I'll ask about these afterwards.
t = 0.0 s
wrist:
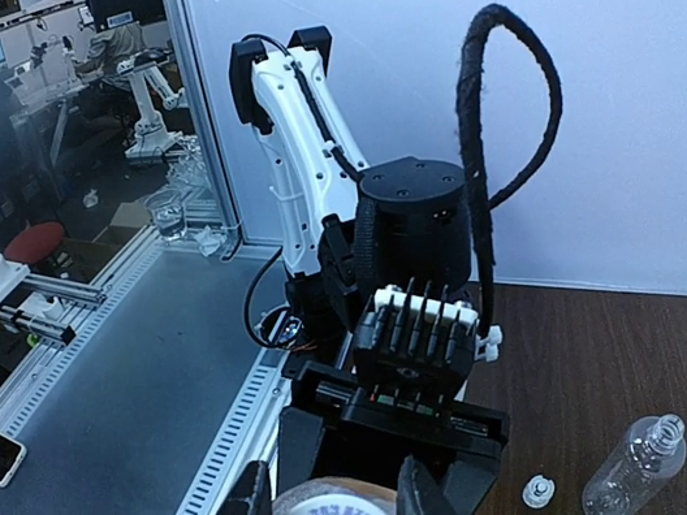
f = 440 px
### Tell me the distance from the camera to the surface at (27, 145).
Approximately 2.66 m.

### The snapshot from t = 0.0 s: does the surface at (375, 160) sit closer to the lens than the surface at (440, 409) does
Nope.

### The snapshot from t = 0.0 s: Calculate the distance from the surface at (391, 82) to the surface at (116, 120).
roughly 3.34 m

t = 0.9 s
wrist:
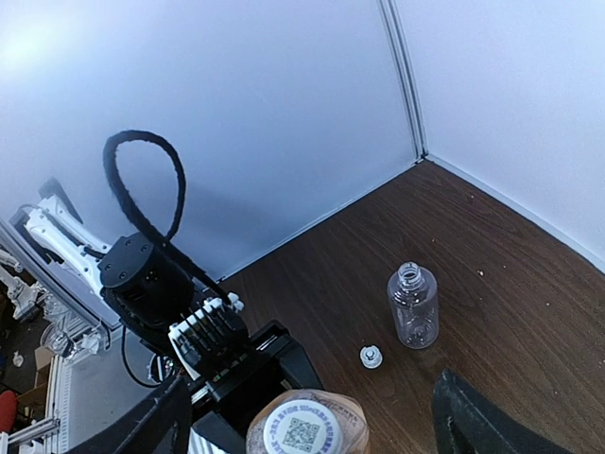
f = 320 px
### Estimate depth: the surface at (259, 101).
About 0.63 m.

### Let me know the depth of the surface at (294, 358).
0.20 m or so.

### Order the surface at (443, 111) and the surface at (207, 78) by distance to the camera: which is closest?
The surface at (207, 78) is closest.

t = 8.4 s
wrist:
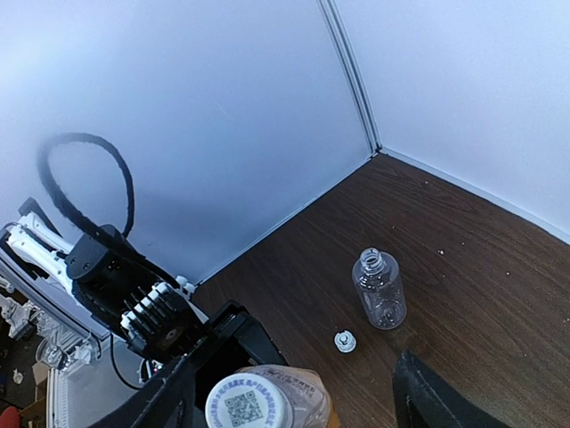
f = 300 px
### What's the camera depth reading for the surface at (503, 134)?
Maybe 0.46 m.

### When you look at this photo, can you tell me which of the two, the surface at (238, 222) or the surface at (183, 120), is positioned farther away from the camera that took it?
That's the surface at (238, 222).

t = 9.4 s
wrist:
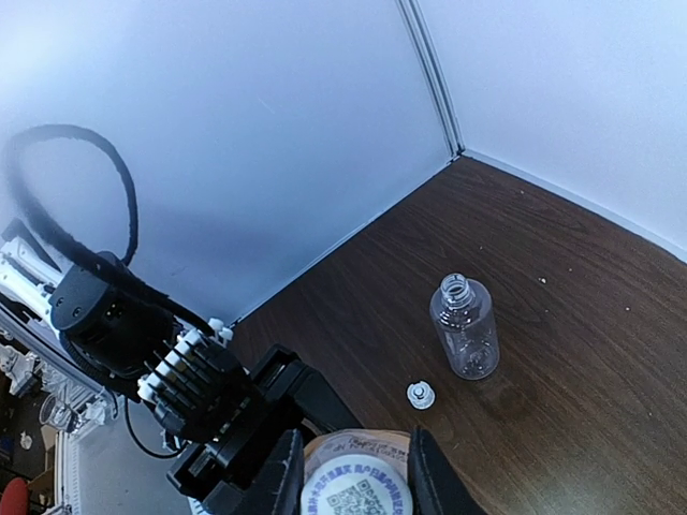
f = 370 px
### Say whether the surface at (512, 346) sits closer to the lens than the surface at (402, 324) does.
Yep.

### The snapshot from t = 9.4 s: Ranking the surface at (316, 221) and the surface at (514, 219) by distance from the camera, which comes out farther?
The surface at (316, 221), I'd say.

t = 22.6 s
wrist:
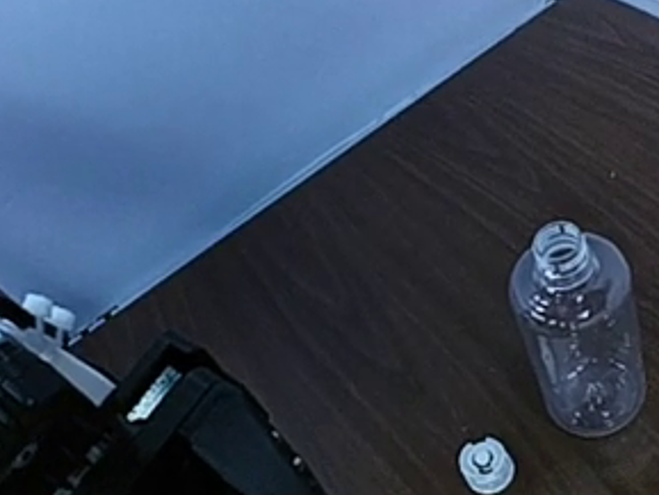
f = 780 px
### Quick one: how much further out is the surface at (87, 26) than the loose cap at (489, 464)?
Around 0.15 m deeper.

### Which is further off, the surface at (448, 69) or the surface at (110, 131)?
My answer is the surface at (448, 69).

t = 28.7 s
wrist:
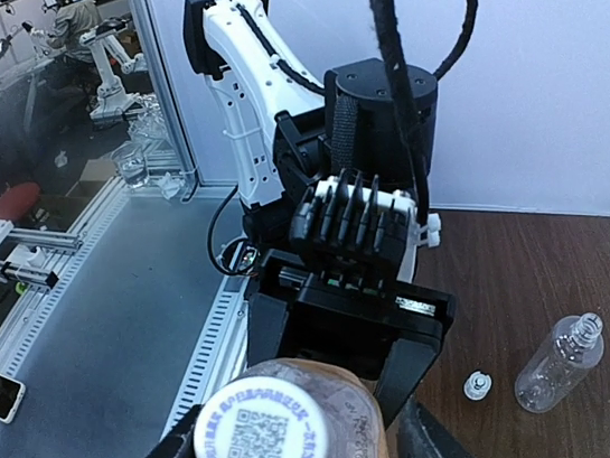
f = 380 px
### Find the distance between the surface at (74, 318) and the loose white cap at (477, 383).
roughly 0.67 m

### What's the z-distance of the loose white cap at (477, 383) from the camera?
About 0.43 m from the camera.

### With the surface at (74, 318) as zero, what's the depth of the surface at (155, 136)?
0.39 m farther.

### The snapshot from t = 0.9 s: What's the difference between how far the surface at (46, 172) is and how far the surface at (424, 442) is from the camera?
That's about 0.13 m.

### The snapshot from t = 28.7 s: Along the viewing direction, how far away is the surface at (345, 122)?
Roughly 0.19 m from the viewpoint.

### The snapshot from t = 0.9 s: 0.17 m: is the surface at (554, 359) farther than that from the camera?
Yep.

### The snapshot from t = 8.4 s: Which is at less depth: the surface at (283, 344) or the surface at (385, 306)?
The surface at (385, 306), it seems.

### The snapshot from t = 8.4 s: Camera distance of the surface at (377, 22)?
Maybe 0.56 m.

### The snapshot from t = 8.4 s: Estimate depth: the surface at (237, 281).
Roughly 0.69 m.

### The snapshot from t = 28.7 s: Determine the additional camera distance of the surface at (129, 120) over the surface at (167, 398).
Roughly 0.72 m.

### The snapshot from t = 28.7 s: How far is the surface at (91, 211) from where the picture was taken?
Depth: 0.84 m.

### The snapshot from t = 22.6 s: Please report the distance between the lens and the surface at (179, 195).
Around 0.76 m.

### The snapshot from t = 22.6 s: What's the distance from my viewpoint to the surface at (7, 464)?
It's about 0.13 m away.

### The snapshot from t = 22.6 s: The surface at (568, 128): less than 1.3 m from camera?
Yep.

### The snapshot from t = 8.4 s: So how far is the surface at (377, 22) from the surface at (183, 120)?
Around 0.48 m, point to point.

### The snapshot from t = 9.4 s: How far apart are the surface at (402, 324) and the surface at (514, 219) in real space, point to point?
approx 0.27 m

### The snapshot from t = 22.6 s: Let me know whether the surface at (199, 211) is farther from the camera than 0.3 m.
Yep.

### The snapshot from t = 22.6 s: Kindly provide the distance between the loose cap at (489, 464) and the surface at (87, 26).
0.48 m

